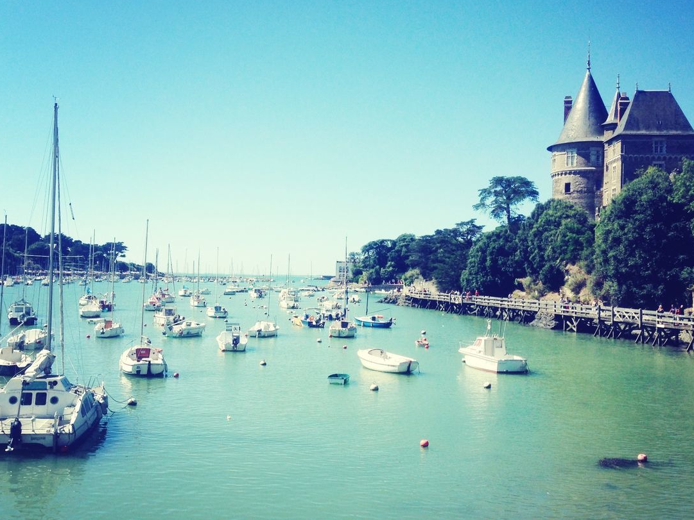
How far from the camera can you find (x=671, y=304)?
141 feet

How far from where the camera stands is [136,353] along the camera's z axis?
2981 centimetres

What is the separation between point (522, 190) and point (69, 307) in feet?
178

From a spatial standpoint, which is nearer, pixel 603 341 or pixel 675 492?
pixel 675 492

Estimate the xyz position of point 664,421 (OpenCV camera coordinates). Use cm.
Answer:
(1016, 517, 2145)

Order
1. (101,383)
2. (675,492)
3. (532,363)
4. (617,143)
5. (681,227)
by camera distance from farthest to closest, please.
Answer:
1. (617,143)
2. (681,227)
3. (532,363)
4. (101,383)
5. (675,492)

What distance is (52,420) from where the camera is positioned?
17633mm

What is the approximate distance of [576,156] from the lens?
66652mm

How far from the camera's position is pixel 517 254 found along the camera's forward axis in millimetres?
63657

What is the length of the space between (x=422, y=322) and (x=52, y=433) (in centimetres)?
4702

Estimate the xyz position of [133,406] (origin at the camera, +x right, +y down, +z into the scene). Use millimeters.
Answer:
(-7339, 5059, 22794)

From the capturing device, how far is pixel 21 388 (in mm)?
17733

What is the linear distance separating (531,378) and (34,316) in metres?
36.4

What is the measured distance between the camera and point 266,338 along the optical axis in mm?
46159

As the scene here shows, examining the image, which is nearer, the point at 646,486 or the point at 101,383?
the point at 646,486

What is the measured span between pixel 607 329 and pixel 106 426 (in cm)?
3517

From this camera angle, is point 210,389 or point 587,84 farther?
point 587,84

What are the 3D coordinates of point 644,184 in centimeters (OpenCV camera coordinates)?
(1972, -499, 4424)

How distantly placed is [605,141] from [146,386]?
52.2m

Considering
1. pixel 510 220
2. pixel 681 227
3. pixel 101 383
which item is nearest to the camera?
pixel 101 383

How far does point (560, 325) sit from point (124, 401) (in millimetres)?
35619

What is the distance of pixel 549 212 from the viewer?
203 feet

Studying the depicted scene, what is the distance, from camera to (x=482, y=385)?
2864cm
